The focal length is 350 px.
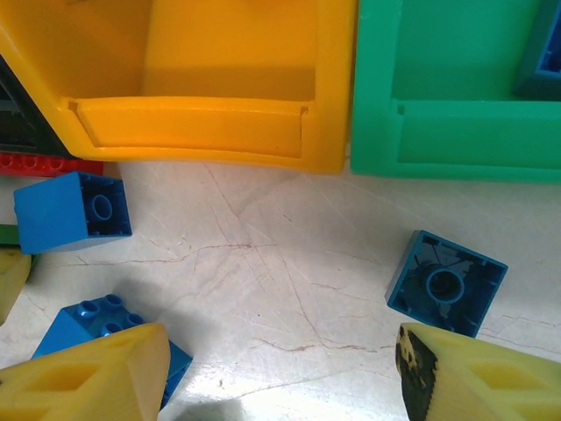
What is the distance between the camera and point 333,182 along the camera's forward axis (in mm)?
160

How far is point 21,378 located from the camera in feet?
0.21

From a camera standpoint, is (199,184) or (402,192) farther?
(199,184)

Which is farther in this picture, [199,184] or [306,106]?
[199,184]

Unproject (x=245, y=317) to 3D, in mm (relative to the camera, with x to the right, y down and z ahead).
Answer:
(-15, 51, 167)

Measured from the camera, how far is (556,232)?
137mm

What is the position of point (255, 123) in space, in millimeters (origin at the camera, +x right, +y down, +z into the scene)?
(-7, -30, 117)

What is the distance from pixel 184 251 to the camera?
0.18 meters

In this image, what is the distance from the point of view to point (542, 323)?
13.7cm

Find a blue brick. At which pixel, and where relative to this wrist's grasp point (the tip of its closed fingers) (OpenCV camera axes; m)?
(447, 283), offset (0.065, -0.007, 0.040)

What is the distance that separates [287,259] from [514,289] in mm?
96

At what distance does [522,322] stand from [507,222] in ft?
0.13

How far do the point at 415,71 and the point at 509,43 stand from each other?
0.123ft

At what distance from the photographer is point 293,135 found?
116mm

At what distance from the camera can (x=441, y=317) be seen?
131mm

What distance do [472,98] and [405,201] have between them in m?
0.05

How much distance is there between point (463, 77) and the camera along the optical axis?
0.14 meters

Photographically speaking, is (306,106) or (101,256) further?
(101,256)
